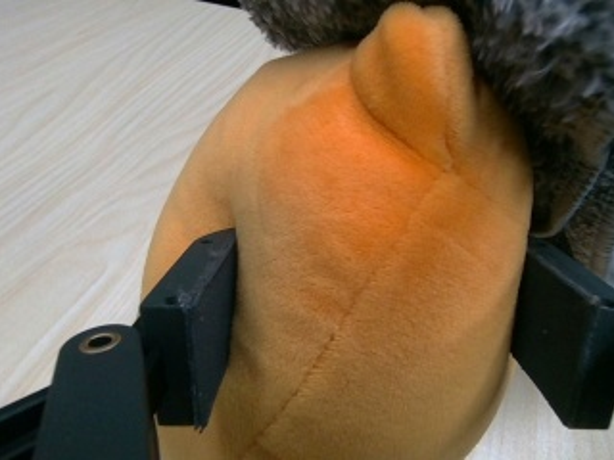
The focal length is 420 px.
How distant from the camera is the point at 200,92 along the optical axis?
31.8cm

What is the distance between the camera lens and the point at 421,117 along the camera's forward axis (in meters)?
0.068

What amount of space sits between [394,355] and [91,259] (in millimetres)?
179

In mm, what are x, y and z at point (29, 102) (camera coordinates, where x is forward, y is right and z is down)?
(300, -193, -89)

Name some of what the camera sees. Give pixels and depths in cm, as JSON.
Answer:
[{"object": "soft orange plush toy", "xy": [355, 278], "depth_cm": 7.0}]

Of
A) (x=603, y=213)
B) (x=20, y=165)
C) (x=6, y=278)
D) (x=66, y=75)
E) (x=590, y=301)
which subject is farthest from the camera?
(x=66, y=75)

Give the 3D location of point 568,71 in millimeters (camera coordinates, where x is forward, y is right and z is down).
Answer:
(71, 47, -28)

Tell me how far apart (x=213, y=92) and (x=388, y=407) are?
0.294 meters

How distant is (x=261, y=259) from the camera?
78 millimetres

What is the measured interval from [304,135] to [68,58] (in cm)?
35.6

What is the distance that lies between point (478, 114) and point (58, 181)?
24.4cm

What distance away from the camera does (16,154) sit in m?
0.259

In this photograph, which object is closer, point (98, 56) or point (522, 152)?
point (522, 152)

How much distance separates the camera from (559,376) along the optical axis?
7.2 centimetres

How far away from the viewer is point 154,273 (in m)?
0.102

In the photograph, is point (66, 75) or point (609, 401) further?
point (66, 75)

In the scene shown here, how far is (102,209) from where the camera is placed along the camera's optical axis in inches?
9.00

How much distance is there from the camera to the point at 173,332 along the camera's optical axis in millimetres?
67
